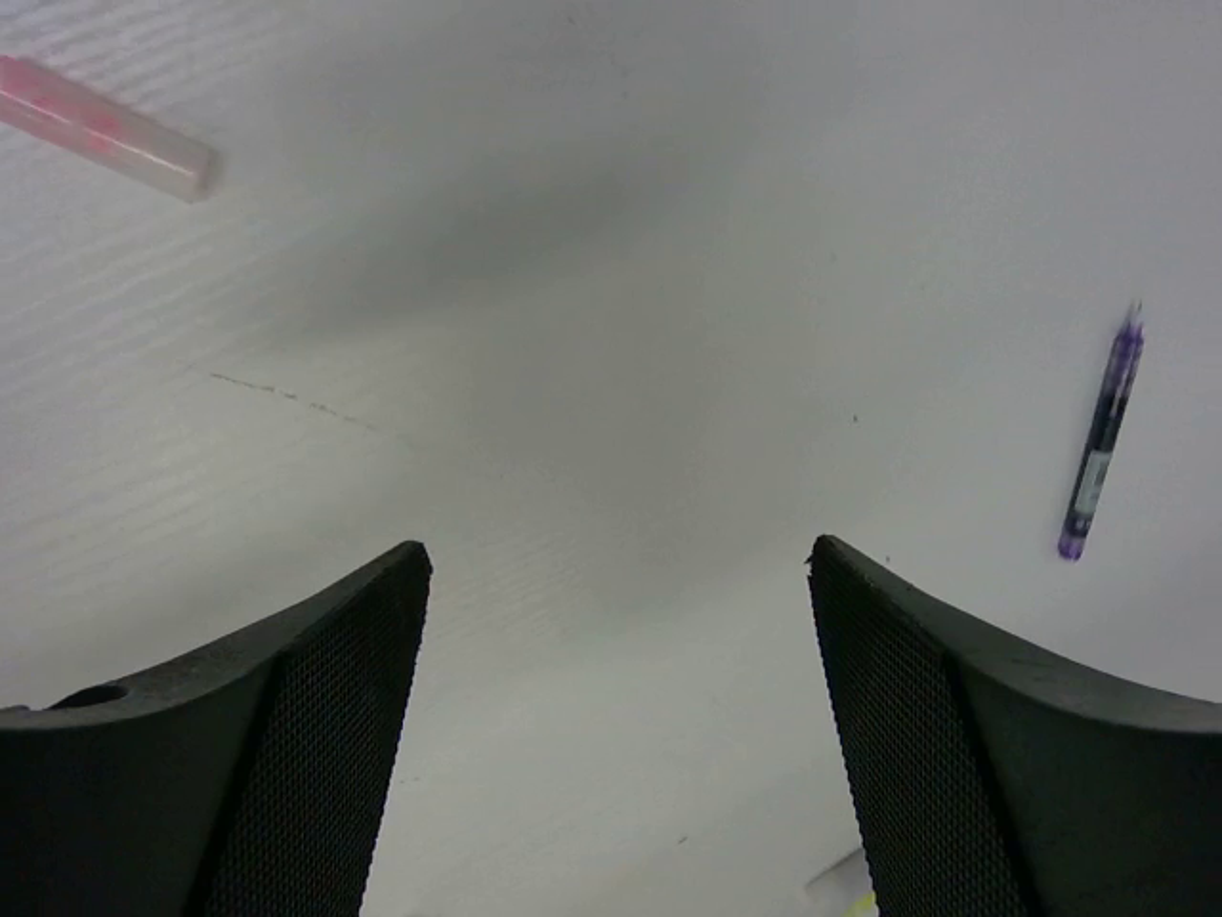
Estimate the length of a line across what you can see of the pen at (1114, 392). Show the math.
True size ≈ 12.0 cm
Edges: (1069, 558), (1140, 302)
Size in the image = √((1140 − 1069)² + (558 − 302)²) = 266 px
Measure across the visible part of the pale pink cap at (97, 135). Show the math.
True size ≈ 1.3 cm
Edges: (88, 157), (113, 103)
Size in the image = √((113 − 88)² + (157 − 103)²) = 60 px
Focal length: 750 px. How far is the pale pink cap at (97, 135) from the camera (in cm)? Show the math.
Depth = focal length × true size ÷ size in the image = 750 × 1.3 ÷ 60 = 16.2 cm
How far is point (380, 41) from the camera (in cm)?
17.2
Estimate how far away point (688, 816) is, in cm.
34.6
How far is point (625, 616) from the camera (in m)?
0.277
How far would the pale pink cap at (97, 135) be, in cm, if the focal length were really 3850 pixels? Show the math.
Depth = focal length × true size ÷ size in the image = 3850 × 1.3 ÷ 60 = 83.4 cm
